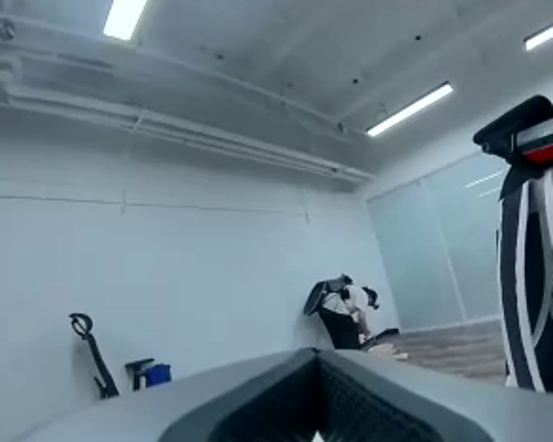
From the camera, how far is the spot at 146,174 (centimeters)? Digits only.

277

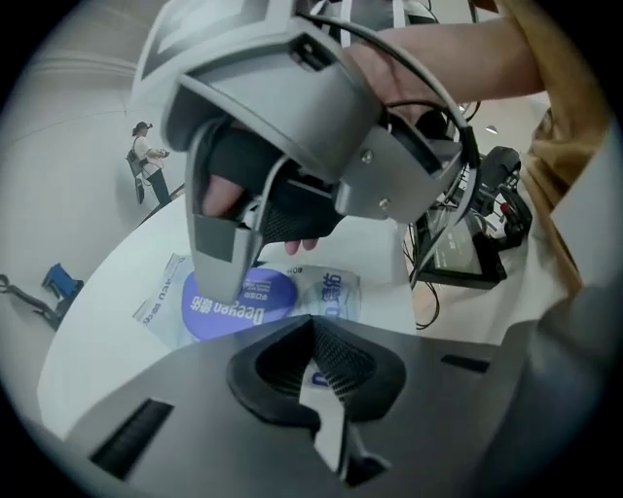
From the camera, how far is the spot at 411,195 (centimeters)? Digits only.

7

